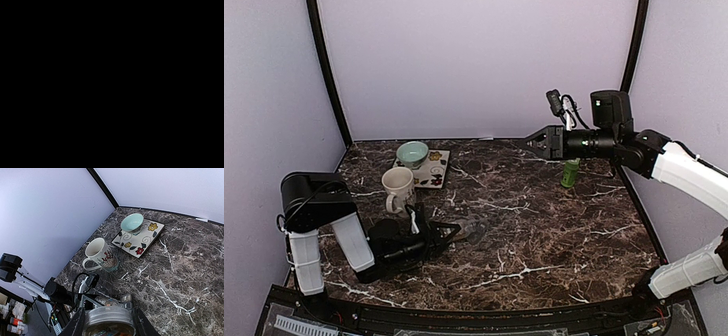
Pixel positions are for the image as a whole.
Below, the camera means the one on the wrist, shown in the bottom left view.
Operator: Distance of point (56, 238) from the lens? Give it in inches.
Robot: 28.5 inches
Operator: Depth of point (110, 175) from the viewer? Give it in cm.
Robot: 64.5 centimeters
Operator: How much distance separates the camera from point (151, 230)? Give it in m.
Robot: 0.528 meters
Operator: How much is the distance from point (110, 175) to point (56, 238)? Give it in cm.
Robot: 53.1 centimeters
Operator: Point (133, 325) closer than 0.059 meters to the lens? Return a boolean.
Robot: False
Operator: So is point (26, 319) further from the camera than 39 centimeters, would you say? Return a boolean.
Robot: True
